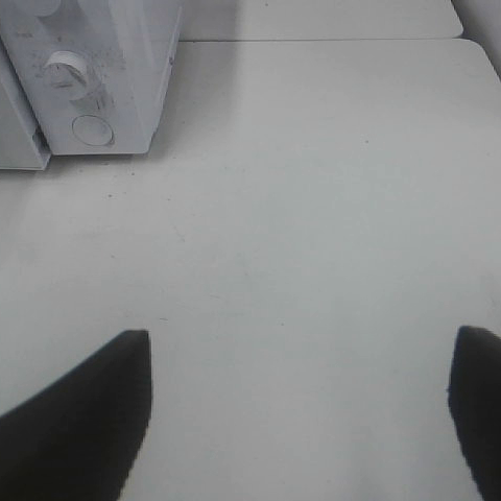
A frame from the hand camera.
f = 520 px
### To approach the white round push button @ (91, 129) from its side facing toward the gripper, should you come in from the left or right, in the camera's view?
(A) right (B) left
A

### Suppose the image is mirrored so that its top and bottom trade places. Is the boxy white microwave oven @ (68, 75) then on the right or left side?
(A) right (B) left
B

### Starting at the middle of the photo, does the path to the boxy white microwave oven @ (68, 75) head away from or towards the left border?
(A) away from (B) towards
B

